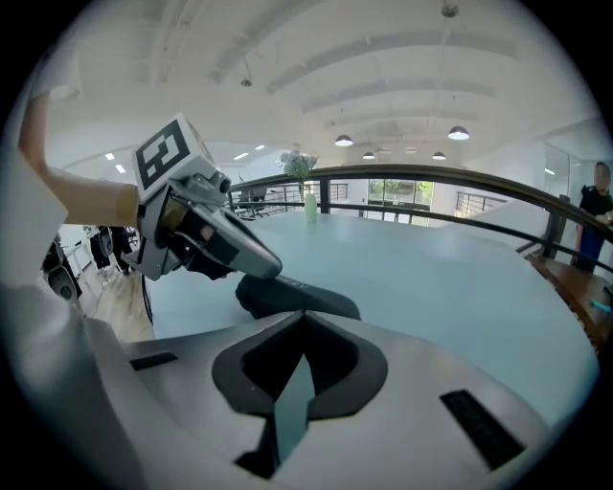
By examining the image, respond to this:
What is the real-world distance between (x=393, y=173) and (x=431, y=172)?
0.187m

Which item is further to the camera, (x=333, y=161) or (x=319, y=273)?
(x=333, y=161)

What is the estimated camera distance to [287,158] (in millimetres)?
503

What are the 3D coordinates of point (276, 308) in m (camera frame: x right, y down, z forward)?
(-0.028, 0.063, 0.126)

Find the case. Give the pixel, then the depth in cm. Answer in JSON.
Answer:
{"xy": [299, 300], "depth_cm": 12.9}

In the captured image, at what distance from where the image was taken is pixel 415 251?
340mm

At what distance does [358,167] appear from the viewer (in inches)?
28.39

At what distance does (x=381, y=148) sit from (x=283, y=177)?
20.695 feet

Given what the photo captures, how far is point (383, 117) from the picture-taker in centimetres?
360.5

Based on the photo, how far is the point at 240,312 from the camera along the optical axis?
19.6cm

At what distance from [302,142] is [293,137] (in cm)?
45.6

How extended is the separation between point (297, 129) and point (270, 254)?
5823 millimetres

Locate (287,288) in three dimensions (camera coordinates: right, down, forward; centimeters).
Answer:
(-1.8, 4.7, 13.8)

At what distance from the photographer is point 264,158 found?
580.5 cm

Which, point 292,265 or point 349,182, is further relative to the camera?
point 349,182

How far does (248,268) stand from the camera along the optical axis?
0.424 feet

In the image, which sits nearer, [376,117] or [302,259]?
[302,259]

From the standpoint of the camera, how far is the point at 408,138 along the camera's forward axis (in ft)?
13.604
